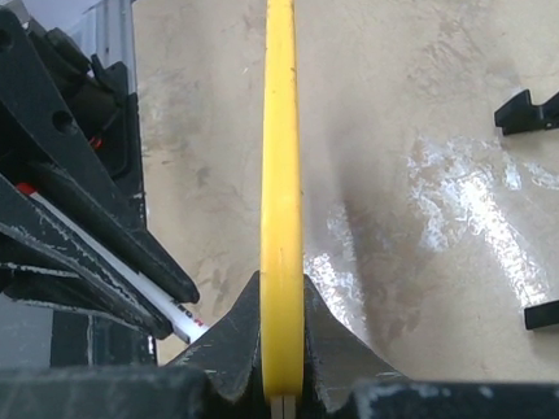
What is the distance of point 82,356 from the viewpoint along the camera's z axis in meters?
0.449

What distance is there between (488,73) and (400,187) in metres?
0.120

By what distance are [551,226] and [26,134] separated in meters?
0.306

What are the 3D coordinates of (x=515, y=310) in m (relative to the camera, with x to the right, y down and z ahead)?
(0.147, 0.063, 0.311)

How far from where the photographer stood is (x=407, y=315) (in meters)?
0.341

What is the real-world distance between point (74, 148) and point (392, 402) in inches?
6.85

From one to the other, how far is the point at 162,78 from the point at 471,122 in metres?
0.383

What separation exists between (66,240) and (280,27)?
115mm

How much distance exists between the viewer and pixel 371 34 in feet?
1.622

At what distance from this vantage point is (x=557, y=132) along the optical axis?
0.357 meters

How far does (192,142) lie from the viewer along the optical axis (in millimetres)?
539

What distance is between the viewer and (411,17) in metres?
0.480

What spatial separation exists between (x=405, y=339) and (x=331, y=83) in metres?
0.258

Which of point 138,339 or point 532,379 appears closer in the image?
point 532,379

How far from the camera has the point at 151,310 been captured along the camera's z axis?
7.00 inches

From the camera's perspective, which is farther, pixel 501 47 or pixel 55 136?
pixel 501 47

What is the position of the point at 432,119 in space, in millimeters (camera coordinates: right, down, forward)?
(124, -72, 411)

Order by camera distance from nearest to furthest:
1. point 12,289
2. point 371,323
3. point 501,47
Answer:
point 12,289, point 371,323, point 501,47

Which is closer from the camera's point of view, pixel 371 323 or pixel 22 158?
pixel 22 158

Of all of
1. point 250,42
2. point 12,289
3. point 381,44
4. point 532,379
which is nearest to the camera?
point 12,289

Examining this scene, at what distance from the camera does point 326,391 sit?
6.9cm

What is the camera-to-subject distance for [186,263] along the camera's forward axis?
45.6 centimetres

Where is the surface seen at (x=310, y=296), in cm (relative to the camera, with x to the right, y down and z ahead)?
(0.8, 2.2, 12.6)
